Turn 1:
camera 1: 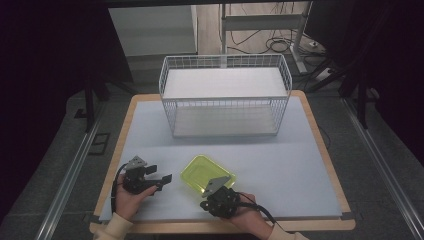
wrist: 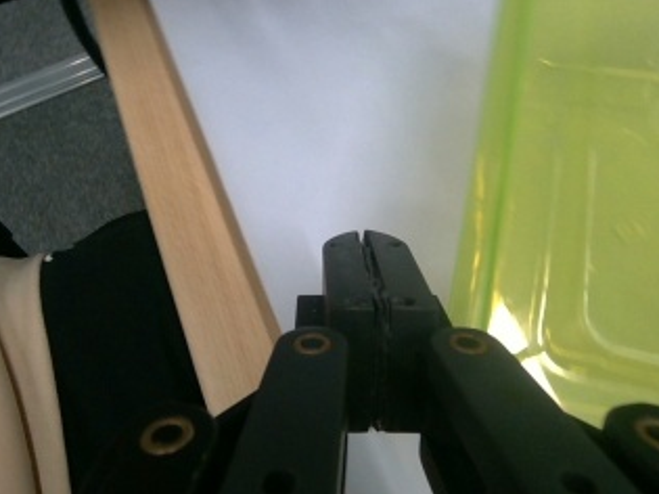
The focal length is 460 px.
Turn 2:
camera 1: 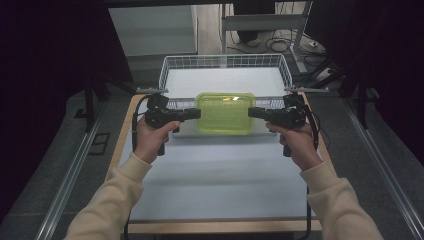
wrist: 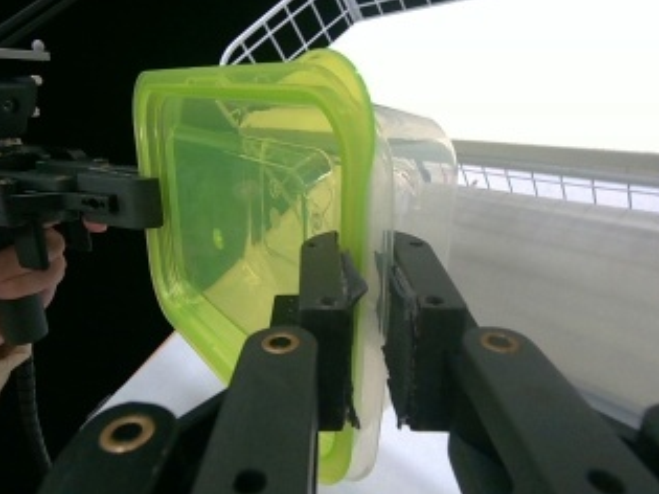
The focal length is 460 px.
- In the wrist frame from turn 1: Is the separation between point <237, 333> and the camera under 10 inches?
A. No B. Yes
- B. Yes
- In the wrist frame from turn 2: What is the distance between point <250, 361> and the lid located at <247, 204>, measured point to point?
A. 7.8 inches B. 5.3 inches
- B. 5.3 inches
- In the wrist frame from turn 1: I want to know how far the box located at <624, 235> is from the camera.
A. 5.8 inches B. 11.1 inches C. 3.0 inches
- A. 5.8 inches
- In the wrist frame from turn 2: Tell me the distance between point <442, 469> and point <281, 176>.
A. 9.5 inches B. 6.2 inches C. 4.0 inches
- A. 9.5 inches
